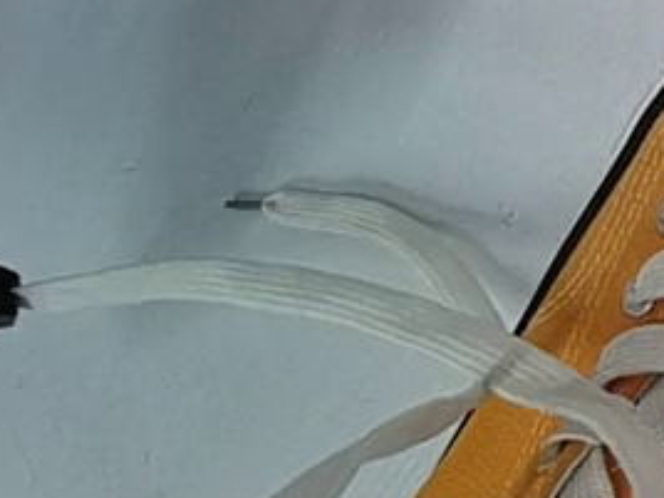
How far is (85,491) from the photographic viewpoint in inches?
12.69

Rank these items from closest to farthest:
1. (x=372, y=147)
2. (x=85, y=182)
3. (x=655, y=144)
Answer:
(x=655, y=144) < (x=372, y=147) < (x=85, y=182)

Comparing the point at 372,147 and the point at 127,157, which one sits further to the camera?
the point at 127,157

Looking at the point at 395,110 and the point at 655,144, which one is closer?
the point at 655,144

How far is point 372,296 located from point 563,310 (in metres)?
0.074

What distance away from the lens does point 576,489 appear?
0.138 metres

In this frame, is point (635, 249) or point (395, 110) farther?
point (395, 110)

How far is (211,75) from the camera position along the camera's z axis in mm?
312

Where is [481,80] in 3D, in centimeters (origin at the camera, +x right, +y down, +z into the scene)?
(4.3, -4.7, 23.5)

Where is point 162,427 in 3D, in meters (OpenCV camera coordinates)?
(-0.060, 0.065, 0.298)

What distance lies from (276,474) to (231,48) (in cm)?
15.3

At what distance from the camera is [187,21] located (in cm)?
32.8

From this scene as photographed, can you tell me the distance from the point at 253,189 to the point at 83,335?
107 millimetres

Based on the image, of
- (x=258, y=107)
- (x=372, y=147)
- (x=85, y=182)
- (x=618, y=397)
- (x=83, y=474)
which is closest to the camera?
(x=618, y=397)

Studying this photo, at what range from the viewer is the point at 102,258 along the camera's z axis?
13.30 inches

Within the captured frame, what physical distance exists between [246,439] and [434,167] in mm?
106

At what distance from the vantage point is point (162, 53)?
335mm

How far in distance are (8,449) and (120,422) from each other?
87 mm

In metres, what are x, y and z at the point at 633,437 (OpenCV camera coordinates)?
(0.050, 0.031, 0.133)

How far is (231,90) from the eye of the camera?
0.303m

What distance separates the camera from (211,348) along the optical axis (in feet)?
0.947

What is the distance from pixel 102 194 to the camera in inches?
13.60

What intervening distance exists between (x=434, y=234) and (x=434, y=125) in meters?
0.032
